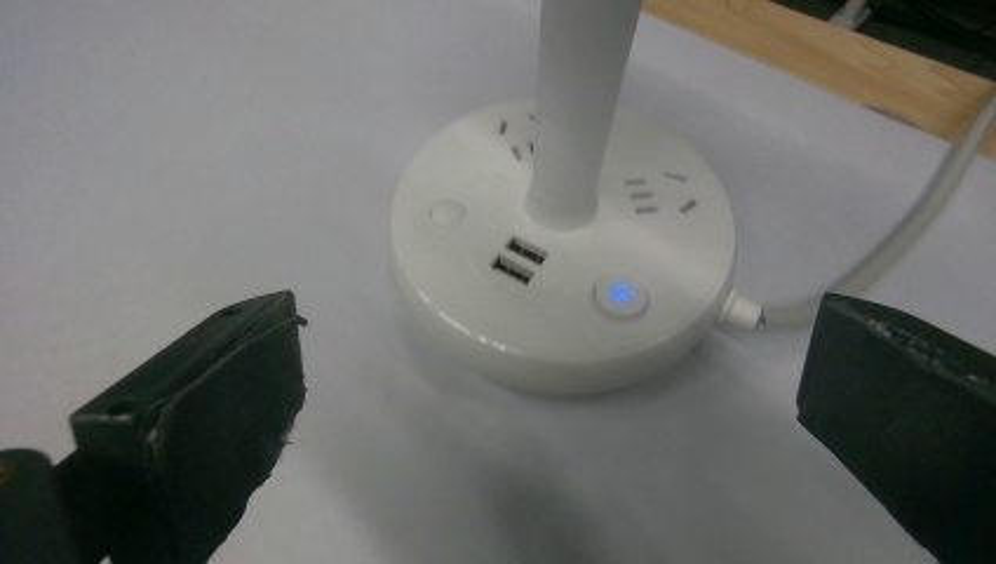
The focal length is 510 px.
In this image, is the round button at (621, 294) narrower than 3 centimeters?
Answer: yes
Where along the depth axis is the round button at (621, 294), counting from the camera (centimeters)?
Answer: 15.1 centimeters
